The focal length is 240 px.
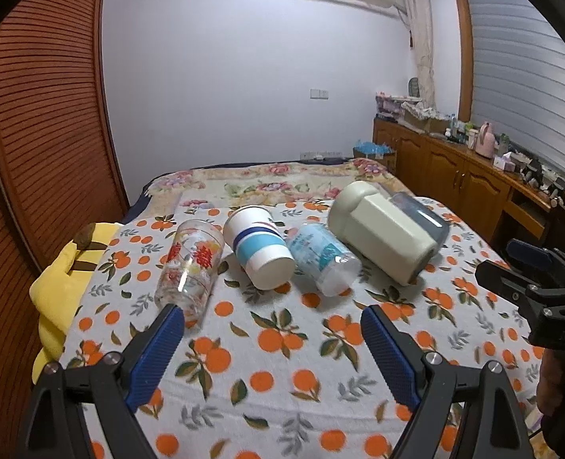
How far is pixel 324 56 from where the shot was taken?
68.38 inches

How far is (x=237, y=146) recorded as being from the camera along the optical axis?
2053 mm

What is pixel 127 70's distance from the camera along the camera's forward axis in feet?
4.643

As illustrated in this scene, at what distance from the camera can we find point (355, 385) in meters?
0.176

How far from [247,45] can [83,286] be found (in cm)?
204.1

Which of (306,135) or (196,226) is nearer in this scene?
(196,226)

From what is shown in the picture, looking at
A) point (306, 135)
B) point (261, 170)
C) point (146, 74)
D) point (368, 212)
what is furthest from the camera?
point (306, 135)

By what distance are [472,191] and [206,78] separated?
2.116 metres

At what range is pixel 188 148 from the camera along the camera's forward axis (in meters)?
1.957

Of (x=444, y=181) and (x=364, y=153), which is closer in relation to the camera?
(x=444, y=181)

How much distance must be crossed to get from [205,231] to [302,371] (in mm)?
181

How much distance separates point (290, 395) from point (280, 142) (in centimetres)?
215.8

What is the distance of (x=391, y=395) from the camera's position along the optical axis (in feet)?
0.535

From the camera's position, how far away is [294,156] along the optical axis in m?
2.223

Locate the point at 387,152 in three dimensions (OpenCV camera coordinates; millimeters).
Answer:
(897, -663, 1868)

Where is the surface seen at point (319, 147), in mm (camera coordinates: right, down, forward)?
(352, -779, 2219)

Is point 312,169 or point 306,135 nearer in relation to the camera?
point 312,169

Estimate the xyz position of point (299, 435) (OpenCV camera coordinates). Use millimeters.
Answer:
(15, 159, 139)

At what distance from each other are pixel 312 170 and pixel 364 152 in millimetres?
782

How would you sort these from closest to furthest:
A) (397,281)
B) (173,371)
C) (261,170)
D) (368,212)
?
(173,371) < (397,281) < (368,212) < (261,170)

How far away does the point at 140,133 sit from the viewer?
176.0 centimetres

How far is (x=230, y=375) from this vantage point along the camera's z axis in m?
0.184

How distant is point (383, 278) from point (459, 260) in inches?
6.30
